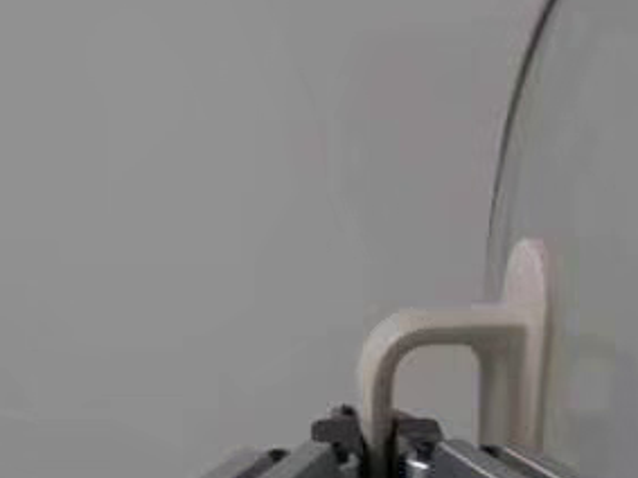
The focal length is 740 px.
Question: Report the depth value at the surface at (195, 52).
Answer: 598 mm

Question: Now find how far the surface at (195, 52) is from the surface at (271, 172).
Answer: 113 mm

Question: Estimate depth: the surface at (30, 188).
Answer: 640 mm

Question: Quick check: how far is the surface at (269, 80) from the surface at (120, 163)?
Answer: 145 mm

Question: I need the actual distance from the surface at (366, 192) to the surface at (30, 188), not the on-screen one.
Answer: 289 mm

